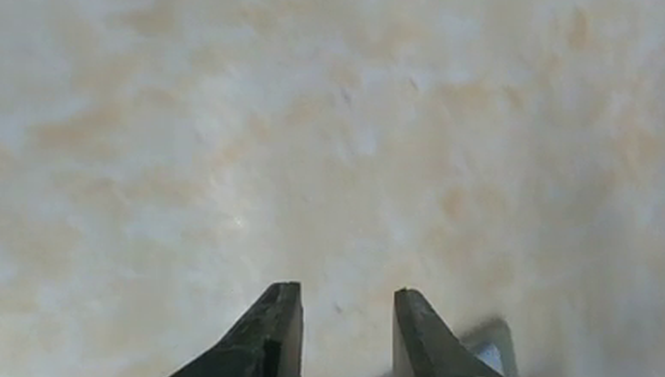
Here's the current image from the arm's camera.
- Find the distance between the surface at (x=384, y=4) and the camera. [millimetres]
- 308 millimetres.
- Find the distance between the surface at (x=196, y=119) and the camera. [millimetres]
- 272 millimetres.
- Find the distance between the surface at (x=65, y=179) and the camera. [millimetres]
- 251 millimetres.
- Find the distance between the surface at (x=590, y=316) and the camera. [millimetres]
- 397 millimetres.
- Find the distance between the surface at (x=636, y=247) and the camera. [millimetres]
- 411 millimetres.
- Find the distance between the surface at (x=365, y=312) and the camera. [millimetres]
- 321 millimetres.
